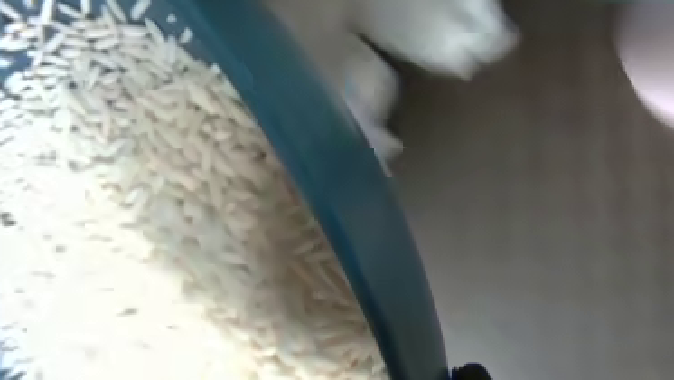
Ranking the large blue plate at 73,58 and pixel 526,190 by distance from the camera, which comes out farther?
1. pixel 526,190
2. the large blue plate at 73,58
1
